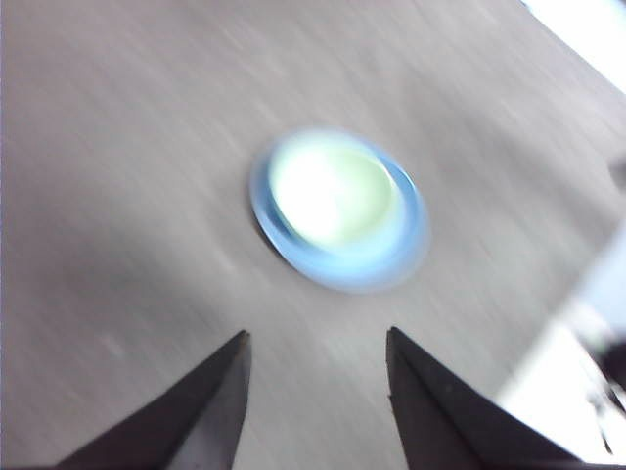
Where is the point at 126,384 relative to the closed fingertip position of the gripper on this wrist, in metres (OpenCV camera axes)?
(-0.167, 0.098, 0.259)

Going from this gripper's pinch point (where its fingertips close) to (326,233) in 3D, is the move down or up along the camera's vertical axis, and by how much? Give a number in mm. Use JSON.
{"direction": "up", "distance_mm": 32}

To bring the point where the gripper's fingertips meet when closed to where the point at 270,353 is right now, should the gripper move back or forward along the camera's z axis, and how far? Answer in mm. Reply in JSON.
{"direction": "forward", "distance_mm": 305}

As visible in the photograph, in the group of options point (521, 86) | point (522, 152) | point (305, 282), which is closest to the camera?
point (305, 282)

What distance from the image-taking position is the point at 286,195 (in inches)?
20.04

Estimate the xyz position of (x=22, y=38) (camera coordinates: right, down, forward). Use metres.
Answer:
(-0.347, -0.230, 0.518)

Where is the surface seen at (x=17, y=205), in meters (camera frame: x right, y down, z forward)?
(-0.291, -0.029, 0.428)

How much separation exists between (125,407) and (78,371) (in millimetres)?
51

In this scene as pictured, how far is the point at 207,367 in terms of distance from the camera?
0.324ft

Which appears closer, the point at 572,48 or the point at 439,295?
the point at 439,295

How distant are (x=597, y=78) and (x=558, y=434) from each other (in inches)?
26.26

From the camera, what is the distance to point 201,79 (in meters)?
0.565

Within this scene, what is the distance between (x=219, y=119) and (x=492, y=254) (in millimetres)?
378

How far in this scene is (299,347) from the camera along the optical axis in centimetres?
43.8

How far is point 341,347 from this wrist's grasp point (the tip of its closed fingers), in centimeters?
33.9

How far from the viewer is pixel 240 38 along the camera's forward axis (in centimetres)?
62.0

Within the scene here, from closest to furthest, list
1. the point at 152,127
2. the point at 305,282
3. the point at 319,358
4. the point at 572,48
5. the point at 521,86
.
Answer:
the point at 319,358 < the point at 305,282 < the point at 152,127 < the point at 521,86 < the point at 572,48

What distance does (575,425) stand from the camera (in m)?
0.481

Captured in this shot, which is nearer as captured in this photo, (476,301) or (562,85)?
(476,301)

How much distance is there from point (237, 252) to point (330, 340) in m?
0.133

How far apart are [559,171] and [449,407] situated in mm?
693

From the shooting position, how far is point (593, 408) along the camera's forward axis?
49.6 cm

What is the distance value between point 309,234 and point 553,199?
0.378 m

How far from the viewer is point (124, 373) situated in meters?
0.386

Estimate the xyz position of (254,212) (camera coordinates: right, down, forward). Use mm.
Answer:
(-73, -25, 495)

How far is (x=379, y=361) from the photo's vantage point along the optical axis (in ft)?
1.493

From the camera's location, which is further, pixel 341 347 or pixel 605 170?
pixel 605 170
